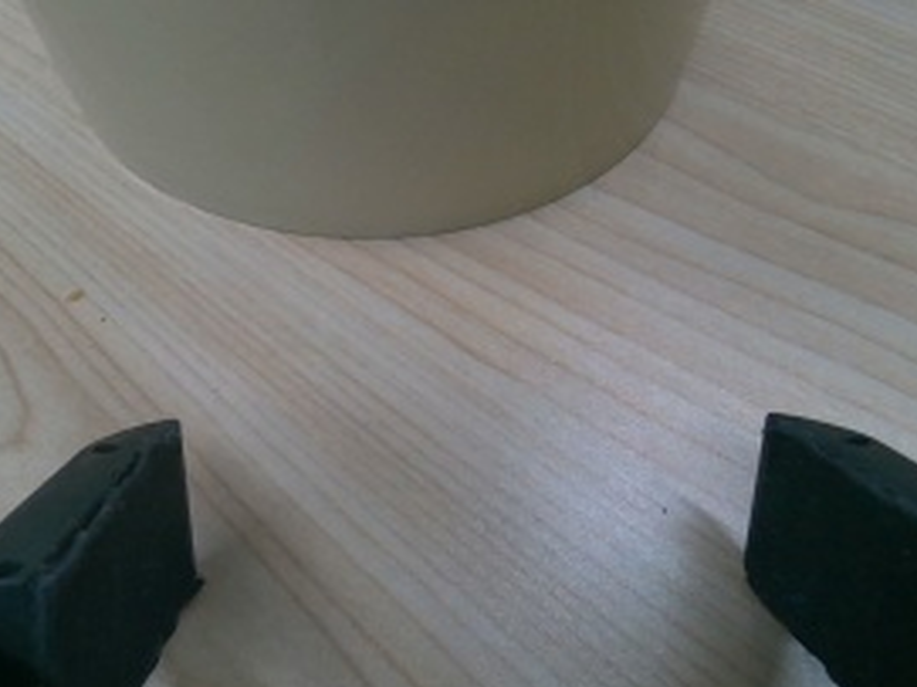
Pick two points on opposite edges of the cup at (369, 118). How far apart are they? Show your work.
True span ≈ 10.7 cm
Opposite edges: (86, 118), (658, 118)
Apparent span = 658 - 86 = 572 px
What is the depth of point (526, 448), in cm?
11.1
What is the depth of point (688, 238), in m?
0.131
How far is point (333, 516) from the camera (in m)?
0.106
